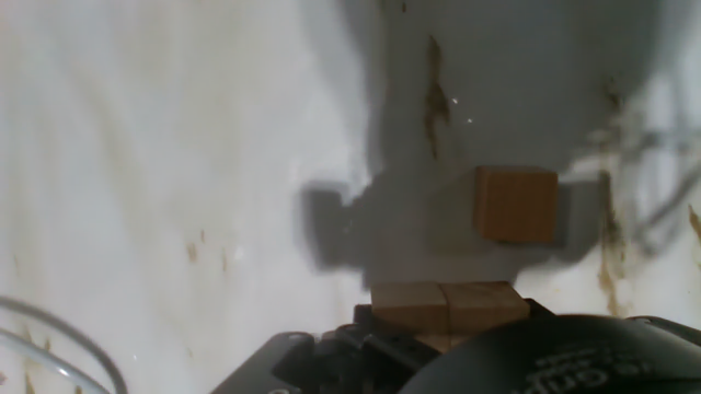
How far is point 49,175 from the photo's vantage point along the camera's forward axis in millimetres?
254

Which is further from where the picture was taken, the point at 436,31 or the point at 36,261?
the point at 36,261

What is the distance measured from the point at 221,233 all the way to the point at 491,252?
136 mm

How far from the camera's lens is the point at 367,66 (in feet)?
0.775

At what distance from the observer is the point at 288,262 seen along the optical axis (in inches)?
9.98

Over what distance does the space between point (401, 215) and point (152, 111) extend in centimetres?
13.3

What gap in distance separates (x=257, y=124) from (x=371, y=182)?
0.206 feet

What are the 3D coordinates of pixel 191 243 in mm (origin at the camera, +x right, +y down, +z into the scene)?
(-85, 23, 255)

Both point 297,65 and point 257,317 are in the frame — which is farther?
point 257,317

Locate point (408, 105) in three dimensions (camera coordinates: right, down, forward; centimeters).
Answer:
(2.4, -4.5, 23.8)

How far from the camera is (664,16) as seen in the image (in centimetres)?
22.5

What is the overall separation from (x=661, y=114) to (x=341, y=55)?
152mm

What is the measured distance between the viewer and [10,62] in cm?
24.6

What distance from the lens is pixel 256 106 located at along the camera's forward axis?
0.242 meters

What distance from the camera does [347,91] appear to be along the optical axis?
239 mm

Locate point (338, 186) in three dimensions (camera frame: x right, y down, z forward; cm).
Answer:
(-0.9, -0.6, 24.6)

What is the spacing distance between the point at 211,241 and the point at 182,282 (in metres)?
0.028

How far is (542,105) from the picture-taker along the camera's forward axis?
23.4 centimetres

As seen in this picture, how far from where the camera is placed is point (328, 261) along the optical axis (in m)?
0.252

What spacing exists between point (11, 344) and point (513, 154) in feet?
0.861

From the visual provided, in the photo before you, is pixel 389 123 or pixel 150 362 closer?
pixel 389 123
